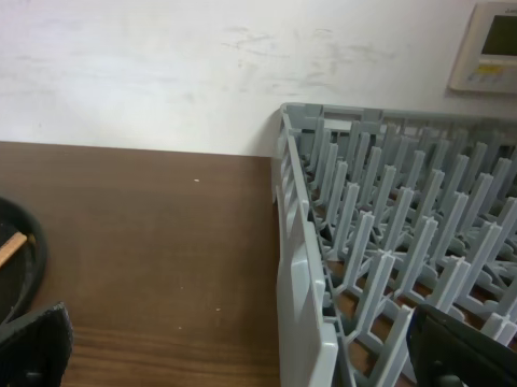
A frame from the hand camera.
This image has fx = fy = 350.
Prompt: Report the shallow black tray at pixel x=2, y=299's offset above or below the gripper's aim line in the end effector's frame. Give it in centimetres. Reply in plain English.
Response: It's 14.4 cm down.

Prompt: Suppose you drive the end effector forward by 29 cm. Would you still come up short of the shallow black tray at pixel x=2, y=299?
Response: no

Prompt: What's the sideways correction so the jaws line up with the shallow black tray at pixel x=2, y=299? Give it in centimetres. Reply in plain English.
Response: 20.8 cm to the left, approximately.

